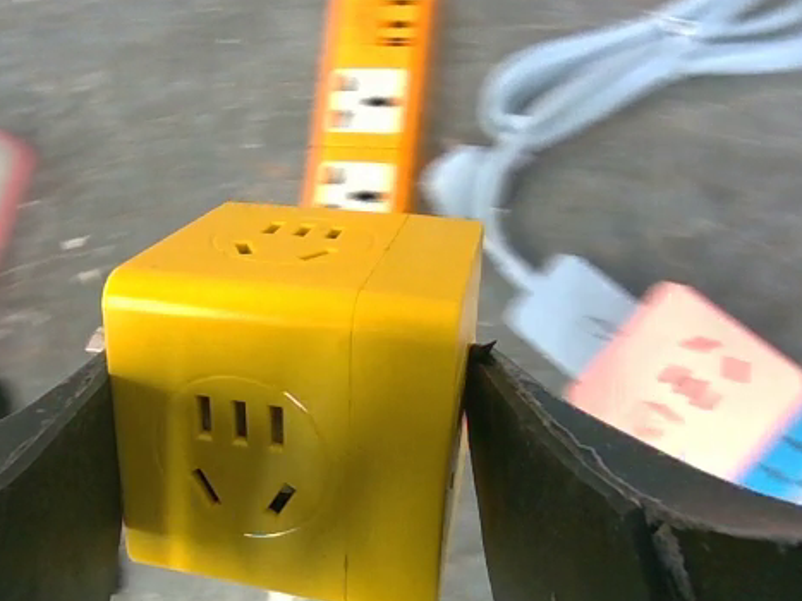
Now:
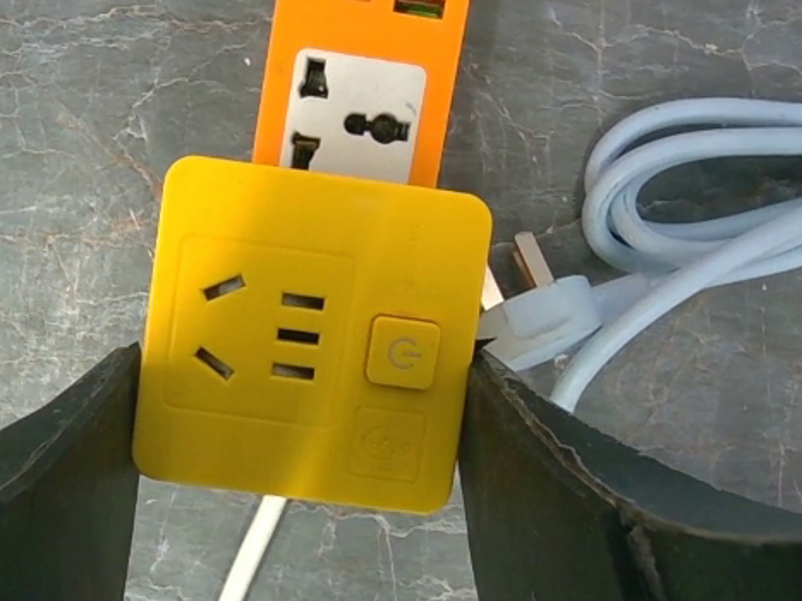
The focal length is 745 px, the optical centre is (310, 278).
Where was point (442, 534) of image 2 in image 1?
hidden
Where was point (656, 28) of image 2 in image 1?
[512, 26]
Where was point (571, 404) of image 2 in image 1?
[488, 213]
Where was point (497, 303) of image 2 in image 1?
[442, 175]
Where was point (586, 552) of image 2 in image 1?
on the gripper
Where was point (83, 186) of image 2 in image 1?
[230, 178]
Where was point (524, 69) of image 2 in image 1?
[445, 64]
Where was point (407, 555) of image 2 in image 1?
hidden
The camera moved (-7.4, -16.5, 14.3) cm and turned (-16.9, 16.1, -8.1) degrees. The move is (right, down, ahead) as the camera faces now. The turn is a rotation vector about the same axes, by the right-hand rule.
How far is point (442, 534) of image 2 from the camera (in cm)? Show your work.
Same point in image 1: hidden, so can't triangulate
Estimated depth ≈ 23.6 cm
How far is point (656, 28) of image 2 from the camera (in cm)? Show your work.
Same point in image 1: (512, 26)
Lens distortion: small
Corrected for the turn = (512, 26) rotated by (16.9, -16.1, 8.1) degrees = (364, -214)
Parallax in x = 364 − 656 = -292 px
Pixels from centre = 364 − 310 = 54 px
Depth = (focal length × move right − pixels from centre × move ahead) ÷ parallax = (745 × (-7.4) − 54 × 14.3) ÷ (-292) = (-5513 − 772.2) ÷ (-292) = -6285.2 ÷ (-292) = 21.5 cm
